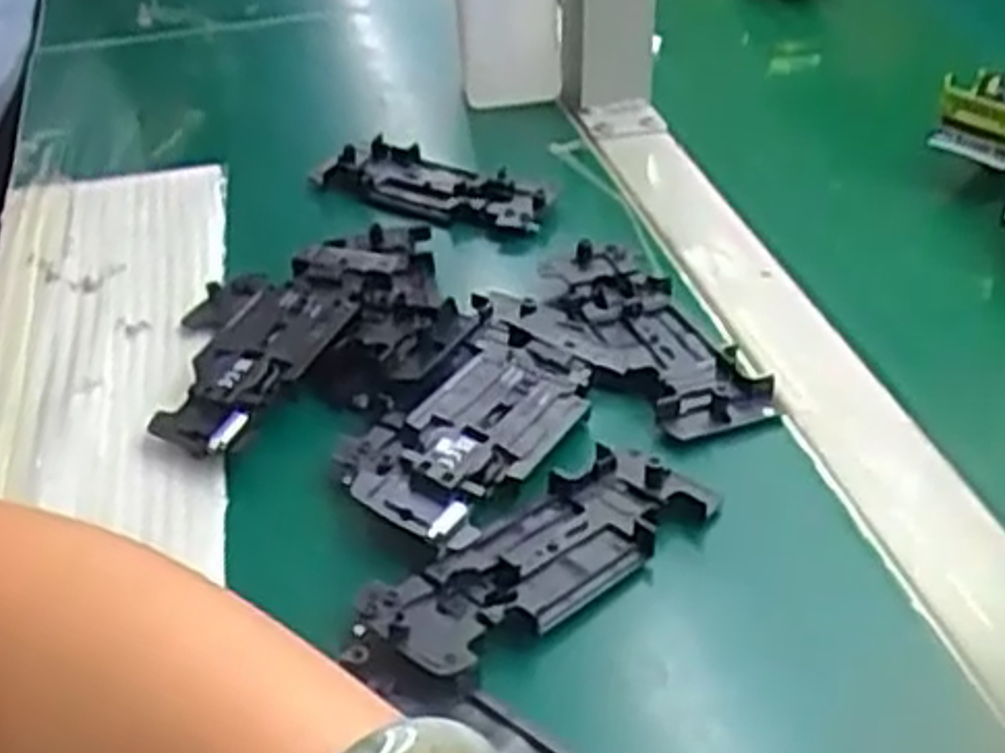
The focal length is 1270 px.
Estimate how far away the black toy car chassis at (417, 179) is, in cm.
61.9
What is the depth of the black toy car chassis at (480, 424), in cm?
45.9
